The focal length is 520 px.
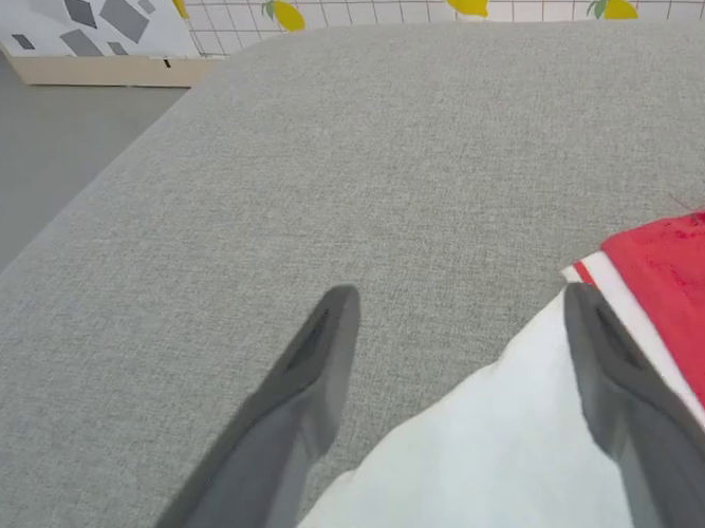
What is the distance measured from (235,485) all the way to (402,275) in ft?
0.493

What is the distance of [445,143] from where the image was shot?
0.266 m

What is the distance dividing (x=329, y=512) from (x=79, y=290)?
171mm

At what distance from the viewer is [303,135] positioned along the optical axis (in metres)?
0.306

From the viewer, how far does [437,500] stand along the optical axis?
0.152 meters

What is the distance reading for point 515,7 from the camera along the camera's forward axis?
2.680 feet

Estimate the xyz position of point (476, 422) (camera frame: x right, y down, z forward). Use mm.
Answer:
(39, 51, 161)

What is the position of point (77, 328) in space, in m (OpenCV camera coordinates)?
(-0.119, 0.028, 0.246)

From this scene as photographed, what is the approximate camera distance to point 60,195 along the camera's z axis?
1.075 meters

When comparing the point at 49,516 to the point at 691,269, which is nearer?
the point at 691,269

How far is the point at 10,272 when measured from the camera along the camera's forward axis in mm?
306

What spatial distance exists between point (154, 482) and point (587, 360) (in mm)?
157

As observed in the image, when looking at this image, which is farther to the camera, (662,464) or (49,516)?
(49,516)

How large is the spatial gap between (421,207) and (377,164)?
0.044m

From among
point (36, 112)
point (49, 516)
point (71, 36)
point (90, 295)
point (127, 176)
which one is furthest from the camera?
point (36, 112)

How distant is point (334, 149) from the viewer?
288 mm

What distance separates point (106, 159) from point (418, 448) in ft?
3.662

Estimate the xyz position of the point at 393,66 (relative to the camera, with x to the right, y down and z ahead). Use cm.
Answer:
(2.8, -13.4, 34.6)

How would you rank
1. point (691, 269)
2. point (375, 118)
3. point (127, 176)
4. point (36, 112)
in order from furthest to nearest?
point (36, 112)
point (127, 176)
point (375, 118)
point (691, 269)

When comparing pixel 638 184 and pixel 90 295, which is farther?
pixel 90 295

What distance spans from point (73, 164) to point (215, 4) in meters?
0.440

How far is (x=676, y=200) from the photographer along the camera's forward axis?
7.83 inches

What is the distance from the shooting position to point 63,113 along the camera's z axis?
133.0 cm
